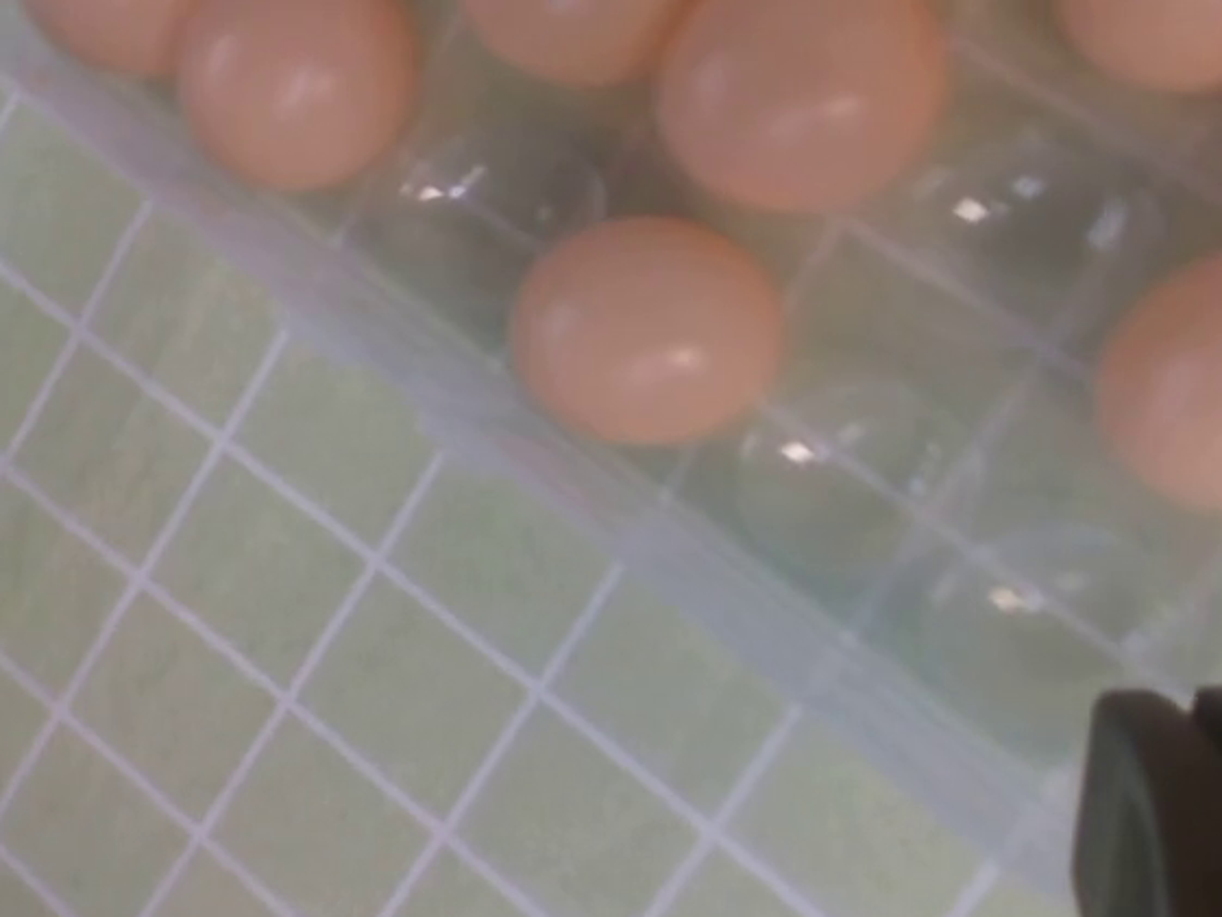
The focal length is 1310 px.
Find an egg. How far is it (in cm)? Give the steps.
Position in the image: (648, 327)
Endpoints: (645, 218), (645, 443)
Apparent span = 443 − 218 = 225 px
Actual span ≈ 4.1 cm
Depth = focal length × actual span / apparent span = 1310 × 4.1 / 225 = 23.9 cm
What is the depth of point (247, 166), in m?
0.282
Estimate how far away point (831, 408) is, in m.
0.271
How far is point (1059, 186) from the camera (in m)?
0.253
